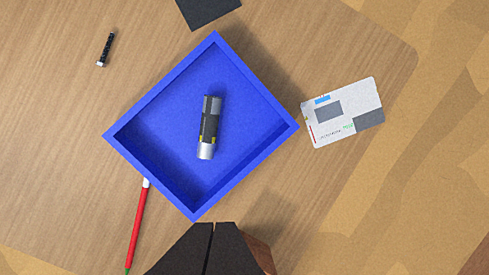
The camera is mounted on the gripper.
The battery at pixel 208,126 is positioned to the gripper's left.
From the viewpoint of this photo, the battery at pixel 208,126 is 35.7 cm away.
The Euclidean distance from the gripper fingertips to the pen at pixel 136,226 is 28.0 cm.
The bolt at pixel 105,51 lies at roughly 34.8 cm from the camera.
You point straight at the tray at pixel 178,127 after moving 5.5 cm to the left and 0.6 cm up.
